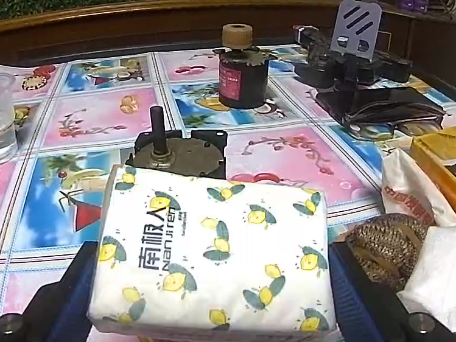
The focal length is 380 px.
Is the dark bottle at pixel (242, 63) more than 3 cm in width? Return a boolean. true
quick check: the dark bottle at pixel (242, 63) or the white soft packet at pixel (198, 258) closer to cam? the white soft packet
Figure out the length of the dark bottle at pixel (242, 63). 9.7 cm
